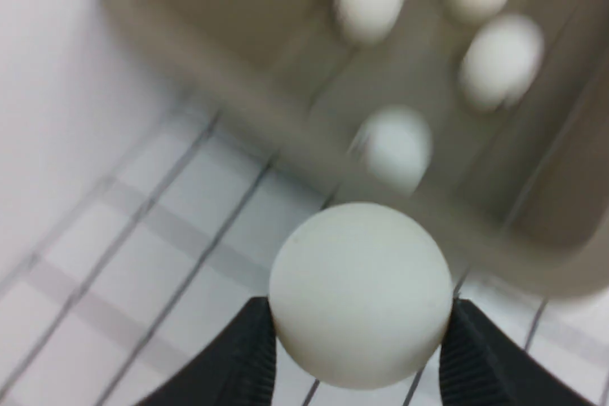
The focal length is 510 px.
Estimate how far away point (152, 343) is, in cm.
22.4
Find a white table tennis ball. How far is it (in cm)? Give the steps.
Position in the image: (359, 298)
Opposite edges: (269, 296), (451, 296)
Apparent size = 451 - 269 = 182 px
Physical size: about 3.9 cm
Distance = focal length * physical size / apparent size = 510 * 3.9 / 182 = 10.9 cm
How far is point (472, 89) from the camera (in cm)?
27.2
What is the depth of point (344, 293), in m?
0.101
